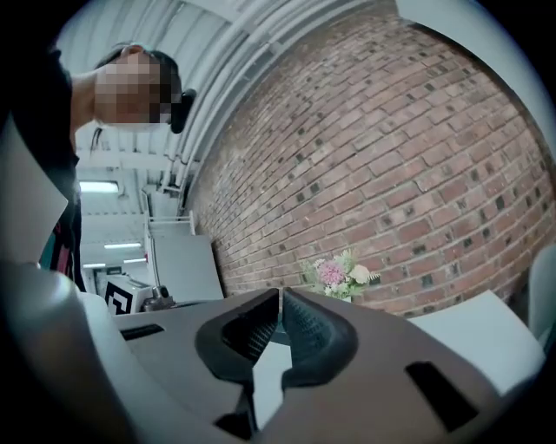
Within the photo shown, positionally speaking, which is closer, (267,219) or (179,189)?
(267,219)

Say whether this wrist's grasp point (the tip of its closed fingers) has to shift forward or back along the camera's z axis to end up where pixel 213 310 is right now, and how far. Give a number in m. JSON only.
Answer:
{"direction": "back", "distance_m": 0.041}

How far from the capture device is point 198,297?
3.082 ft

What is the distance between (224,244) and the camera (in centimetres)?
114.6

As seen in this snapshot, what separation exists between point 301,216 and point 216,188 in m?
1.045

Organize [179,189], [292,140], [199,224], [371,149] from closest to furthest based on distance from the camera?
[371,149], [292,140], [199,224], [179,189]

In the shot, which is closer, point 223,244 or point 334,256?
point 334,256

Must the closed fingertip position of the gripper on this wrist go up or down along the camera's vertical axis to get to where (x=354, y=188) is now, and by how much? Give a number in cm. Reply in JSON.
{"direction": "up", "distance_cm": 18.3}

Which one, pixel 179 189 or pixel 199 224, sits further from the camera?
pixel 179 189

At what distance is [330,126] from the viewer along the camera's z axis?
49.0 centimetres

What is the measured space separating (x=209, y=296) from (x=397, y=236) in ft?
4.431

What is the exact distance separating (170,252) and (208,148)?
1.377 meters

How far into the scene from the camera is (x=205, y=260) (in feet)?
3.679

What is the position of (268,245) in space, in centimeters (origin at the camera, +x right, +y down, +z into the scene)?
(-6.3, 13.2, 75.6)

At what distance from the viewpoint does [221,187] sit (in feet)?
3.846

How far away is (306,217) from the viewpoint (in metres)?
0.591

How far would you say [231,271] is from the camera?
1.081 meters

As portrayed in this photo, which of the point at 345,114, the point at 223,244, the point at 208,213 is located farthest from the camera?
the point at 208,213

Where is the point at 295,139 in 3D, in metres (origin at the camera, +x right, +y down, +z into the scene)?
(0.083, -0.435, 0.614)

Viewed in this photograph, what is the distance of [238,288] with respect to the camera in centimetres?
101.4

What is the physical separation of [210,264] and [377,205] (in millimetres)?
1321

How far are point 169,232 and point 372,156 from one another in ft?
7.179

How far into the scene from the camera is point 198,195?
173.7cm

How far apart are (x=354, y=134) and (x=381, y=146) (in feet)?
0.395

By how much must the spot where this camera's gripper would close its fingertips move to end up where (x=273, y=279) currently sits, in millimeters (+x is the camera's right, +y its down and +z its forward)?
(-31, 279, 633)

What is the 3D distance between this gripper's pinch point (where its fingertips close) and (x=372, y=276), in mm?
359

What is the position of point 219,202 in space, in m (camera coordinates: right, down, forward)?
(-0.585, -0.201, 1.210)
